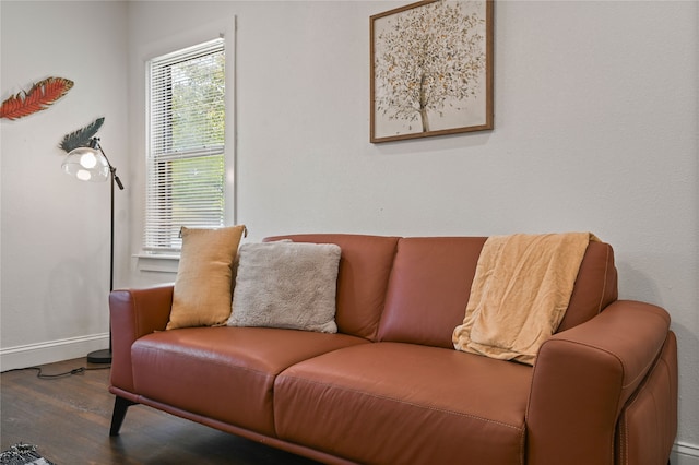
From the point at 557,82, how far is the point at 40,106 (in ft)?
10.7

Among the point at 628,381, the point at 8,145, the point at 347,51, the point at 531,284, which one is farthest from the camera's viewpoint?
the point at 8,145

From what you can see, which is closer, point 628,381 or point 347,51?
point 628,381

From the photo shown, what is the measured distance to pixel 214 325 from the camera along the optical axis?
2404 millimetres

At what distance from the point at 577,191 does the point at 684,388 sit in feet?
2.75

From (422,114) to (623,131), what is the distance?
0.90 meters

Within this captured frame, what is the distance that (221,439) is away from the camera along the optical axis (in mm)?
2277

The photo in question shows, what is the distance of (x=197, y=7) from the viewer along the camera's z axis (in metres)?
3.63

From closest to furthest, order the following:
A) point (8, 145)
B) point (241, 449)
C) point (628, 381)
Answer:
point (628, 381)
point (241, 449)
point (8, 145)

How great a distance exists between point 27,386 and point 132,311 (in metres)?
1.27

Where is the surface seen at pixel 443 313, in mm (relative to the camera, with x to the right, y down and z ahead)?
(371, 320, 2061)

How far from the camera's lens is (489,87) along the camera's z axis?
2367 millimetres

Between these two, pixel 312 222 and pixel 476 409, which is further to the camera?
pixel 312 222

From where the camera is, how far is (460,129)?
245cm

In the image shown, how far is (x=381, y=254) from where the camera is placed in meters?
2.38

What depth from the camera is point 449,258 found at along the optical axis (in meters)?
2.16

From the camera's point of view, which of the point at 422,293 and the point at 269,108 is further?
the point at 269,108

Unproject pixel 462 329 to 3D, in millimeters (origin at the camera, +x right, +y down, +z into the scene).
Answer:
(423, 362, 1963)

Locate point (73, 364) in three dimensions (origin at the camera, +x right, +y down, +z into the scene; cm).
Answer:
(-186, 89, 354)

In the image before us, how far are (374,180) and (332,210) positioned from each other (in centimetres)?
31

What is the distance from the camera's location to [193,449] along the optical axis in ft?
7.09

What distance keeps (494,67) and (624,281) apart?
3.55 ft

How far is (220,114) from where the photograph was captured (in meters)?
3.53
